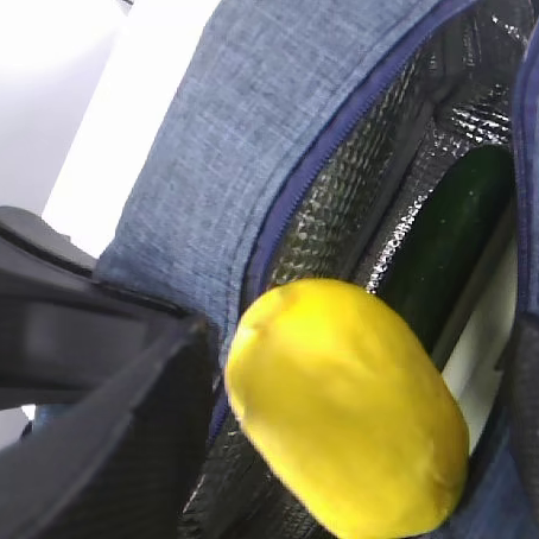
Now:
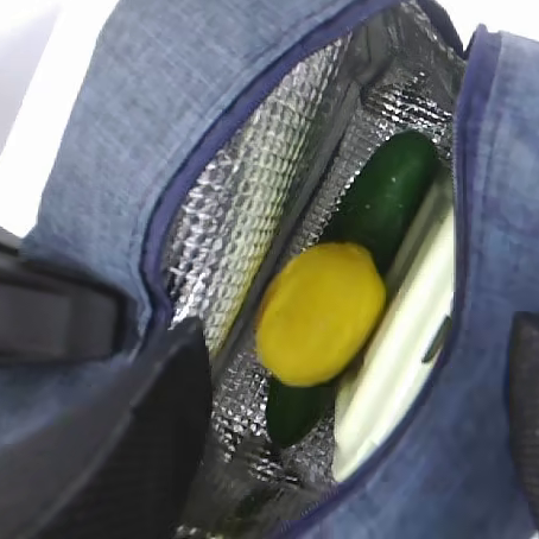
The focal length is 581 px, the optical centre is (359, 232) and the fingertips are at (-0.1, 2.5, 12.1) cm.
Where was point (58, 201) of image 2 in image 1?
[149, 206]
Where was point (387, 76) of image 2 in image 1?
[462, 91]
